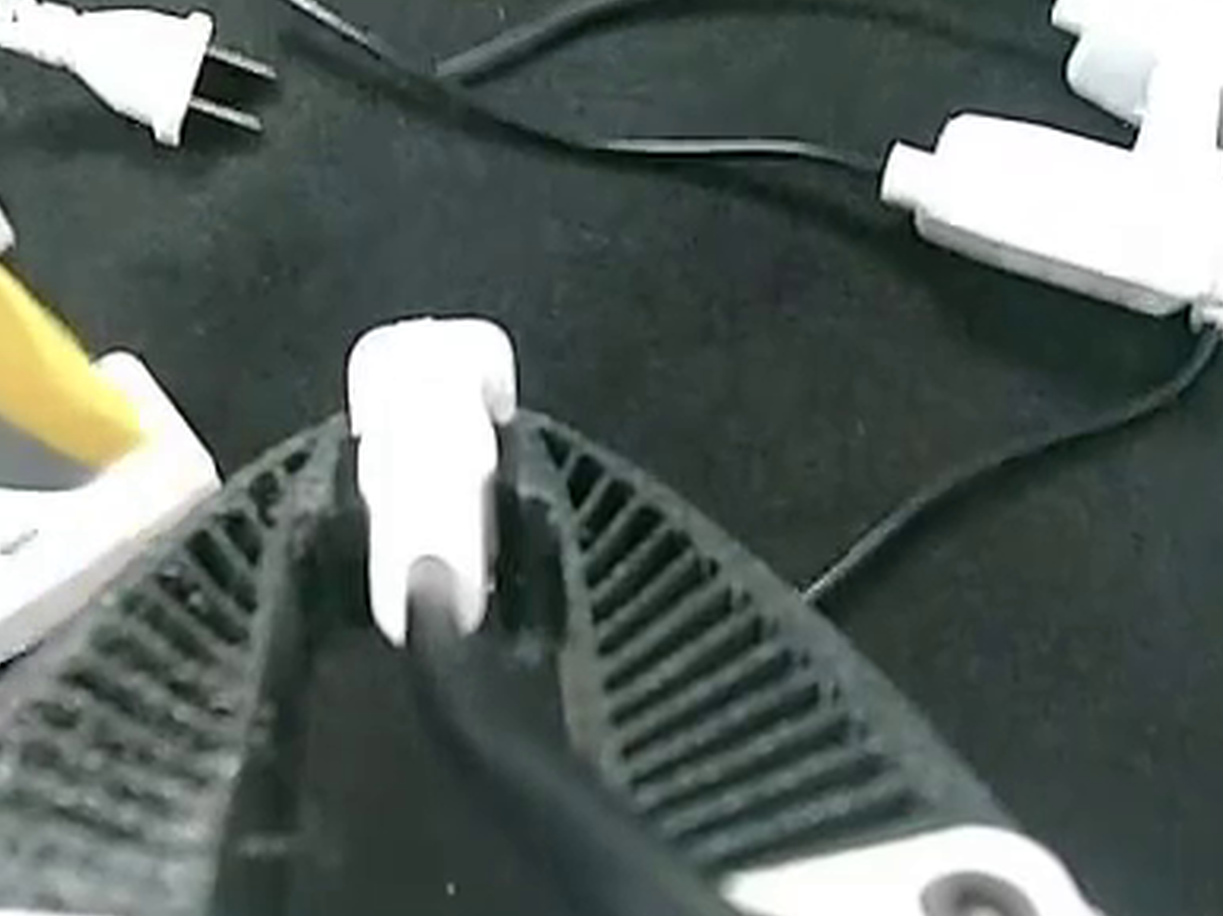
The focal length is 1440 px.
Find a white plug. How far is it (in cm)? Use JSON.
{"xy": [426, 419], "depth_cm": 13.0}
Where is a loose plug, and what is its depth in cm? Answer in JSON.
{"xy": [118, 55], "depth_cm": 26.9}
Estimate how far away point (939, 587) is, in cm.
23.7
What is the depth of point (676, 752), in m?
0.090
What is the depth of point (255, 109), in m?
0.281
